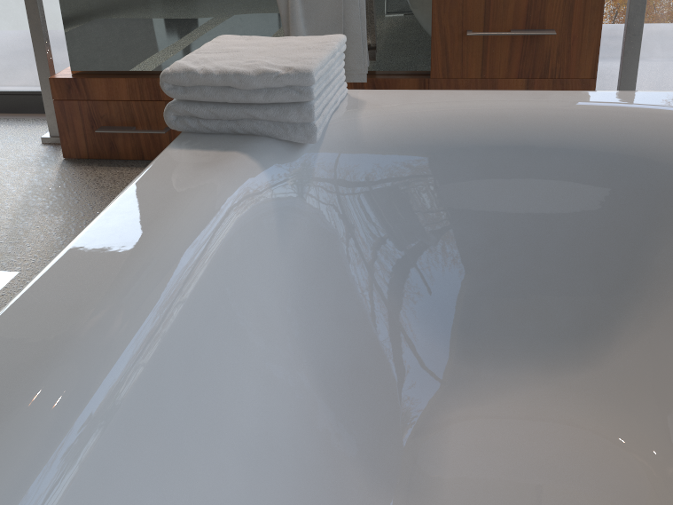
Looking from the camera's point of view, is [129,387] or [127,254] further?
[127,254]

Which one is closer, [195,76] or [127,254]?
[127,254]

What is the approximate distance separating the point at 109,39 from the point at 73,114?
0.31 meters

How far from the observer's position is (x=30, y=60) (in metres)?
8.13

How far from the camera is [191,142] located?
144 cm

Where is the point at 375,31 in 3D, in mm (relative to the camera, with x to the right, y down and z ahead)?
(127, -716, 2526)

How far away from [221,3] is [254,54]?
115 centimetres

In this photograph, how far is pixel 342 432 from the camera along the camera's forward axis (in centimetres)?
131

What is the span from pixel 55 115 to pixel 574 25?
1917 millimetres

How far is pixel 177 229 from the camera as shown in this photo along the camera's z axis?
111cm

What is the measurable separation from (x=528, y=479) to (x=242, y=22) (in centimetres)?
180

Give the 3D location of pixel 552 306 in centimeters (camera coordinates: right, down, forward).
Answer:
(42, 10, 155)

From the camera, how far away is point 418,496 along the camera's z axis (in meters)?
1.30

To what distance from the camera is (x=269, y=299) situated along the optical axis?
1273 millimetres

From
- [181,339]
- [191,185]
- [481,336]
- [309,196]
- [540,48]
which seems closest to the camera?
[181,339]

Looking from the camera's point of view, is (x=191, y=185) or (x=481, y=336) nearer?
(x=191, y=185)

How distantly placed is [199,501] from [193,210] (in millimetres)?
434

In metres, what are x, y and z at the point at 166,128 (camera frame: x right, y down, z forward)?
(-0.60, -0.44, 2.73)

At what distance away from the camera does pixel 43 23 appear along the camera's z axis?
9.34 ft

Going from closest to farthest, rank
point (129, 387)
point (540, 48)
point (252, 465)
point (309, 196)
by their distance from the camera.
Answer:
point (129, 387)
point (252, 465)
point (309, 196)
point (540, 48)

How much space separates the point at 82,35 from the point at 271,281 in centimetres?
178

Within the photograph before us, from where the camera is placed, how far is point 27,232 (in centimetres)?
230

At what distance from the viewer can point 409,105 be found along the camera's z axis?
1598mm
